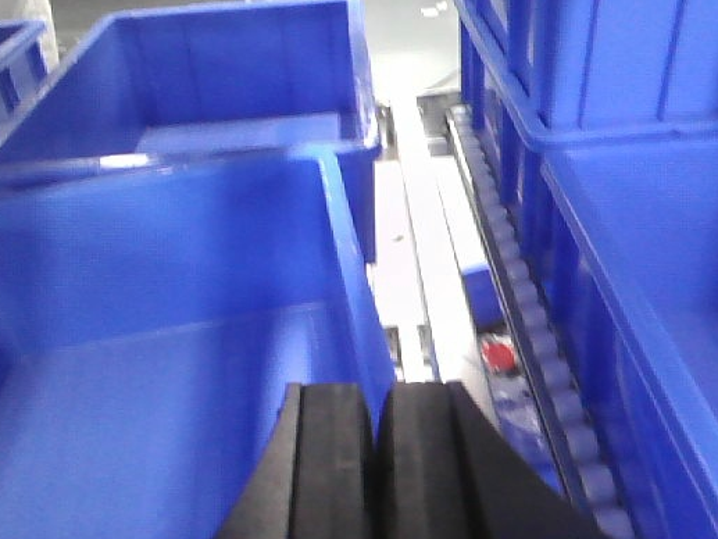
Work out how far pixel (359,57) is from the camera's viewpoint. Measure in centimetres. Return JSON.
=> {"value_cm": 74.9}
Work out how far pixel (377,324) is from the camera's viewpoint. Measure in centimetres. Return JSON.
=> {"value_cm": 37.9}
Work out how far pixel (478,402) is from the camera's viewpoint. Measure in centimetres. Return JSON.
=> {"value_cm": 51.7}
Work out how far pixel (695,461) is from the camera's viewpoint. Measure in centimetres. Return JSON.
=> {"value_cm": 30.0}
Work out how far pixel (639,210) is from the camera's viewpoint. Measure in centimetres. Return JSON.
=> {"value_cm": 56.5}
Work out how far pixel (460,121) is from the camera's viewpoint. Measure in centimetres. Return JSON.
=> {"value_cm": 96.1}
